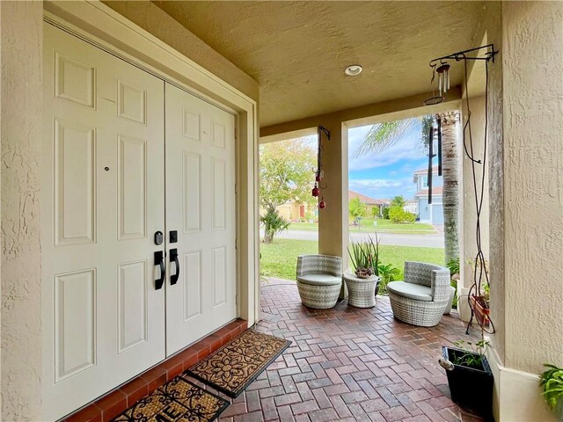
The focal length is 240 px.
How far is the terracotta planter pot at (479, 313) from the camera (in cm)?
235.0
